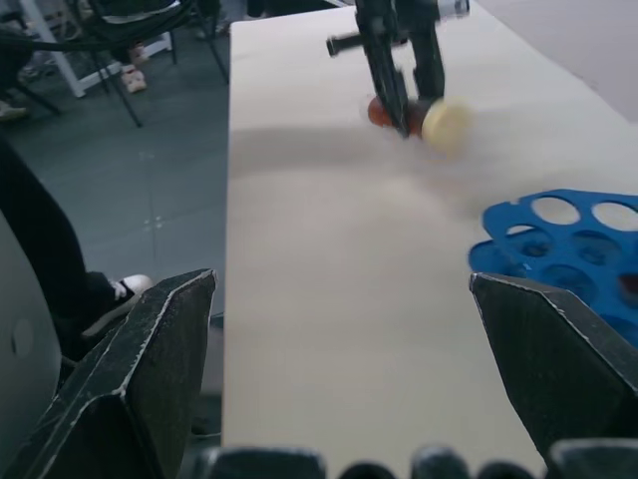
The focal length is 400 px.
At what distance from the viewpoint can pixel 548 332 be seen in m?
0.07

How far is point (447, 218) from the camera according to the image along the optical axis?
29.9 centimetres

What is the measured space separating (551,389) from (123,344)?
0.246ft

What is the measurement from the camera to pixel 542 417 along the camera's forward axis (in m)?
0.07

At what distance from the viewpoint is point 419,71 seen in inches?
12.39

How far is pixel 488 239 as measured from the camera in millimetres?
280

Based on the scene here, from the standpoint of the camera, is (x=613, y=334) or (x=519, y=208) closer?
(x=613, y=334)

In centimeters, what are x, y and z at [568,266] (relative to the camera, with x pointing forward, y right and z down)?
(22.4, 14.6, 1.6)

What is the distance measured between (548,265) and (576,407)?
0.18 m

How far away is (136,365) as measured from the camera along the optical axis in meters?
0.06

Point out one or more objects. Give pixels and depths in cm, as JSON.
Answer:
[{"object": "held tube", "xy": [433, 121], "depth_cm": 29.1}, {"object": "rack", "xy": [559, 245], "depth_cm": 23.4}]

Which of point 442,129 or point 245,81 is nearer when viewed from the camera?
point 442,129

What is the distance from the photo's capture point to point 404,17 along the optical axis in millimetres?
286

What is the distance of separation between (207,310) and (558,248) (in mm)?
221

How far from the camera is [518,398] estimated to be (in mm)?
80

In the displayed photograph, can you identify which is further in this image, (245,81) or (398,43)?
(245,81)

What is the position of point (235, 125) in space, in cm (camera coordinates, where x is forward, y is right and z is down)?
(42.6, -8.6, -12.4)

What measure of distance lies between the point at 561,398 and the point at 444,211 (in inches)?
9.73
